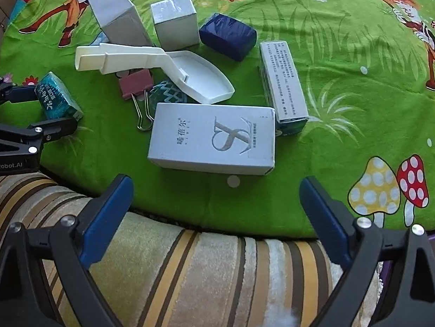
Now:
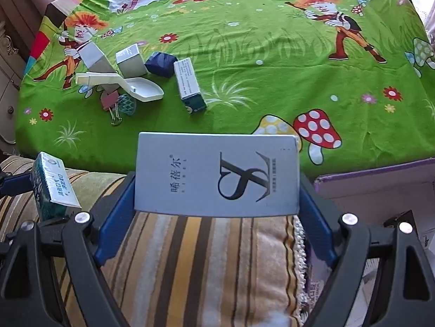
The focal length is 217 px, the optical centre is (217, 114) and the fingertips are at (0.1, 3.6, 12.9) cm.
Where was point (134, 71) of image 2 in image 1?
[179, 39]
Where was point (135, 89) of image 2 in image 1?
[187, 78]
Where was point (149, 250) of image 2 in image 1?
out of view
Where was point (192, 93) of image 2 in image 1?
[299, 116]
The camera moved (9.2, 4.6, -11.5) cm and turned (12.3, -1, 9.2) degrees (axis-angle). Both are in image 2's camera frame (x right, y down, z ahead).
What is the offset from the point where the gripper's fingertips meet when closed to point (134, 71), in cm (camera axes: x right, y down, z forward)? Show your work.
In image 1: (179, 39)
Lens distortion: too large to triangulate
Depth by eye: about 32.6 cm
Right of the camera: about -13.4 cm
Down from the camera: about -6.9 cm
From the fingertips = (right, down, depth) - fingertips = (-13.4, -6.9, 32.6) - (0.1, 3.6, 12.9) = (-13.5, -10.5, 19.7) cm
Would closing now pinch that exact spot? no
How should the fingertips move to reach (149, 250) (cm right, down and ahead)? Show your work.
In image 1: out of view, so can't triangulate
Depth by eye: about 12.5 cm
Right of the camera: about -4.7 cm
Down from the camera: about 9.5 cm
From the fingertips = (right, down, depth) - fingertips = (-4.7, 9.5, 12.5) - (0.1, 3.6, 12.9) = (-4.8, 5.9, -0.4) cm
Would closing now pinch that exact spot? no
